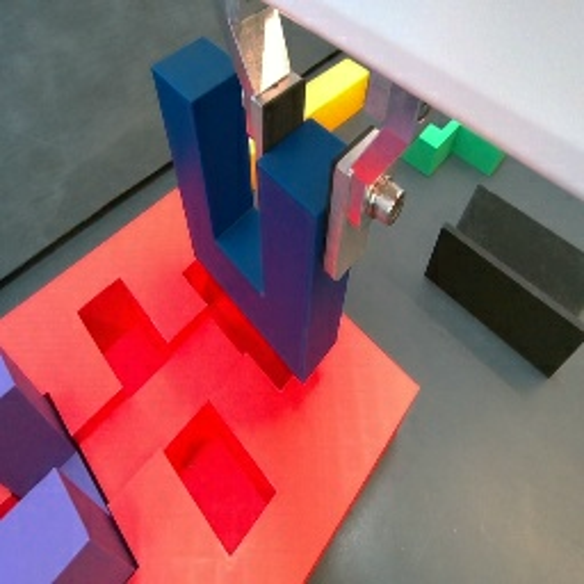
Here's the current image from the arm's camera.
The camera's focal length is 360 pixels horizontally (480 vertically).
Question: From where this photo was taken, how far away is the spot at pixel (185, 199)? Use m. Roughly is fine.
Answer: 0.21 m

Question: From where this photo was taken, how far away is the spot at pixel (65, 341)? Use m. Roughly is fine.
Answer: 0.24 m

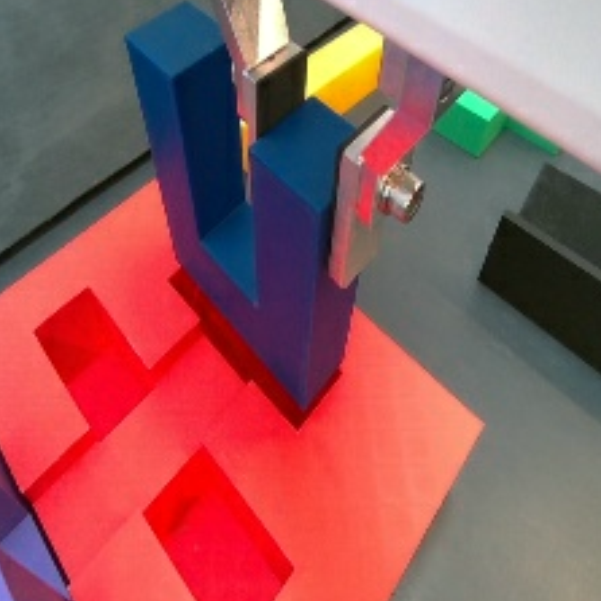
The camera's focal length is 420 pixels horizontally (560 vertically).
Question: From where this photo was taken, how far away is the spot at pixel (400, 144)? Use m. Roughly is fine.
Answer: 0.11 m

Question: From where this photo was taken, how far away is the spot at pixel (472, 289)? Use m. Roughly is fine.
Answer: 0.32 m

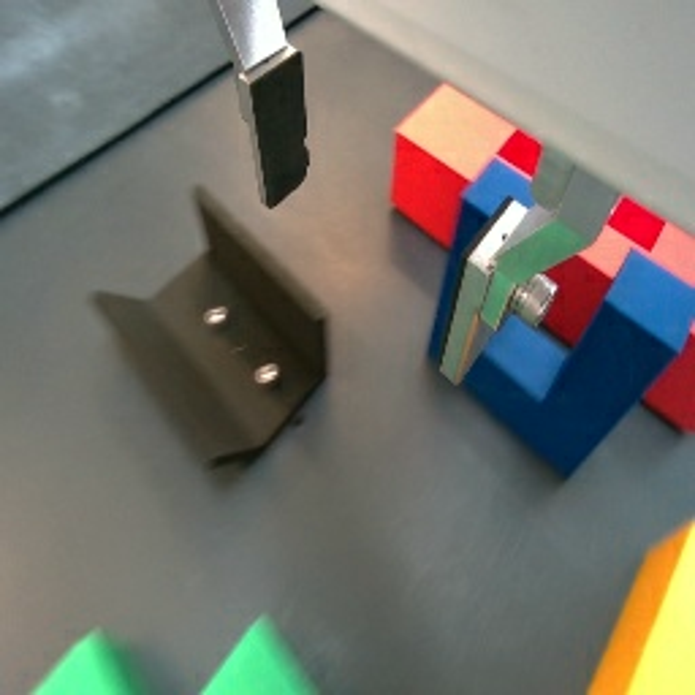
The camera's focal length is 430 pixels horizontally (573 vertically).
Question: From where this photo was taken, how far away is the spot at pixel (259, 69)? Use m. Roughly is fine.
Answer: 0.13 m

Question: From where this photo was taken, how far away is the spot at pixel (340, 340)? Use m. Roughly is fine.
Answer: 0.29 m

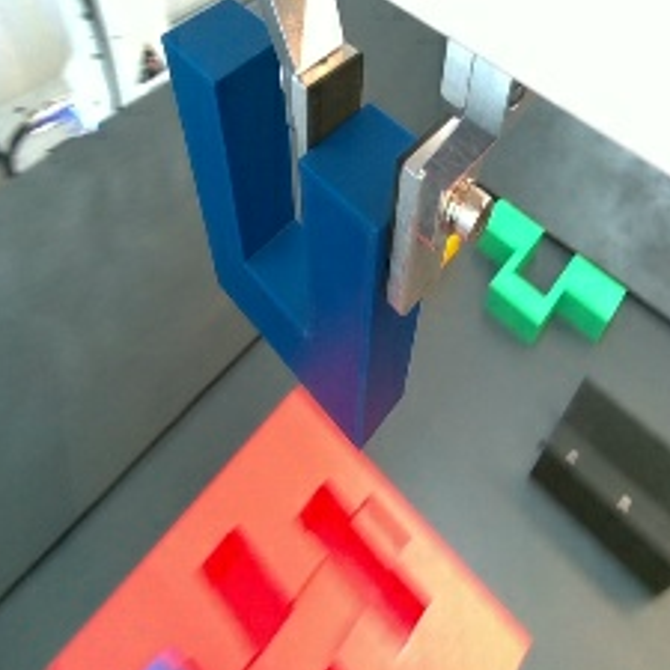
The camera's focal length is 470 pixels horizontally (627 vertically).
Question: From where this photo was taken, how far away is the spot at pixel (183, 659)? Use m. Roughly is fine.
Answer: 0.31 m

Question: From where this photo was taken, how far away is the spot at pixel (564, 522)? Use m. Roughly is fine.
Answer: 0.41 m

